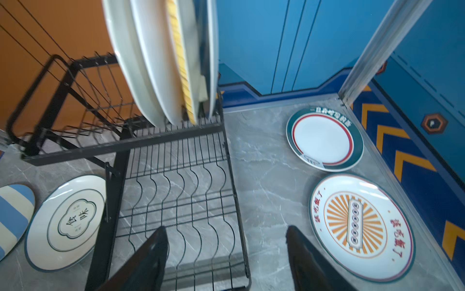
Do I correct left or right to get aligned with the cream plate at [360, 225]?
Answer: right
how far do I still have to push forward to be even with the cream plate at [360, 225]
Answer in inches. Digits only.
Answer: 7.3
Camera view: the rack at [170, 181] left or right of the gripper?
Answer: left
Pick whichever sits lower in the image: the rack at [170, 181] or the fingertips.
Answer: the fingertips
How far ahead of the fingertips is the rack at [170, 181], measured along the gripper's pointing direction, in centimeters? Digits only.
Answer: 28.8
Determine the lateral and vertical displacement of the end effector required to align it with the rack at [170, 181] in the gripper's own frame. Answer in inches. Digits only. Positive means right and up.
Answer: (-6.2, -7.8)
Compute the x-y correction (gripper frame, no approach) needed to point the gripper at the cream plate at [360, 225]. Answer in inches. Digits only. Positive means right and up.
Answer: (11.6, -9.0)
